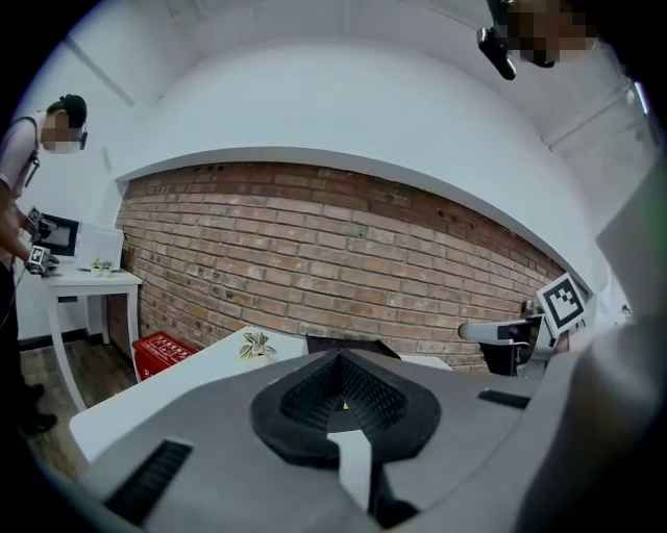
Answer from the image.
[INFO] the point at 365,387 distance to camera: 76 mm
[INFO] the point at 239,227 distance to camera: 587 mm
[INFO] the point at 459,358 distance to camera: 561 mm
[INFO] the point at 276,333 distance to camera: 560 mm
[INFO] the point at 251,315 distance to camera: 563 mm
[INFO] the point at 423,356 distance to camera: 561 mm
